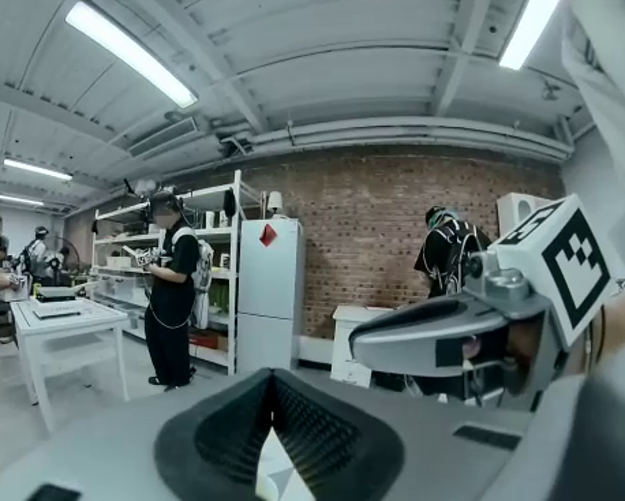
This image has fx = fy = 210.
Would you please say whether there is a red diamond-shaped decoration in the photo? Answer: Yes, there is.
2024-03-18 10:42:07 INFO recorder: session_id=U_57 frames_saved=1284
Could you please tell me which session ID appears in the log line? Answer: The session ID in the log line is U_57.
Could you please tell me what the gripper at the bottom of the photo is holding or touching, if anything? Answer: Something white and pointed, not clearly identifiable
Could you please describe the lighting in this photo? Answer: The room is lit by bright tube-style ceiling lights, with a cool tint overall.
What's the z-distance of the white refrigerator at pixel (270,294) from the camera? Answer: 165 cm
